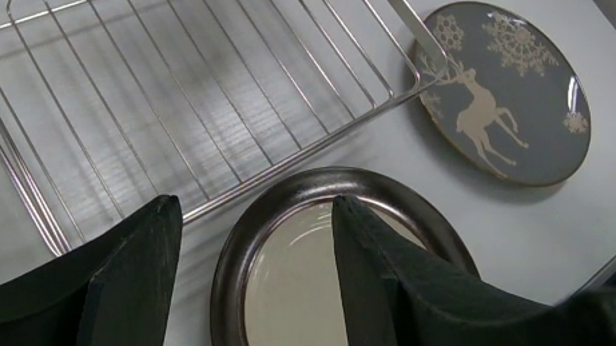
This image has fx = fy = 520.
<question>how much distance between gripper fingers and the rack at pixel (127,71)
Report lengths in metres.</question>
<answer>Approx. 0.313 metres</answer>
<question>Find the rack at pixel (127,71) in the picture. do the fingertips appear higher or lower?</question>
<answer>Lower</answer>
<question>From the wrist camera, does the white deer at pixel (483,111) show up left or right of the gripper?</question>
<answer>Right</answer>
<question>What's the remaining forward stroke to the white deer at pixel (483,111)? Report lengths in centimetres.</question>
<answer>Approx. 28.0 centimetres</answer>
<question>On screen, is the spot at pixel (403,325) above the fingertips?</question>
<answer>No</answer>
